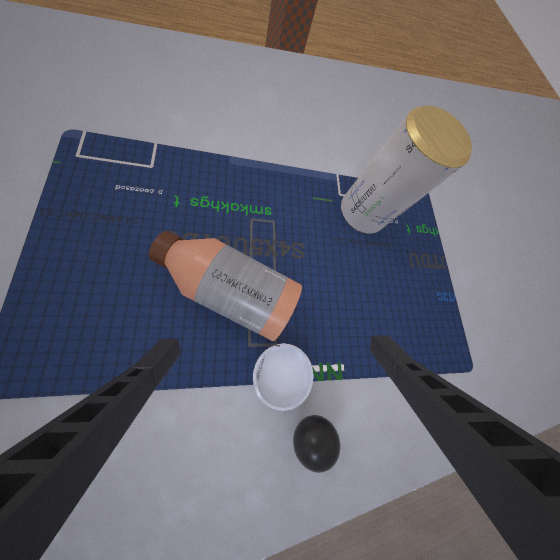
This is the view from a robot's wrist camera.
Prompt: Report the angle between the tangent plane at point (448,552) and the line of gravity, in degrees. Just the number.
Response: 0

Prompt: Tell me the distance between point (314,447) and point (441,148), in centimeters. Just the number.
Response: 26

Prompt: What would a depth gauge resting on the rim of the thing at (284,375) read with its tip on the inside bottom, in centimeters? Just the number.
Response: 1

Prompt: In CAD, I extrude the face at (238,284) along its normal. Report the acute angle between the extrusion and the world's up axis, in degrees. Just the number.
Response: 12

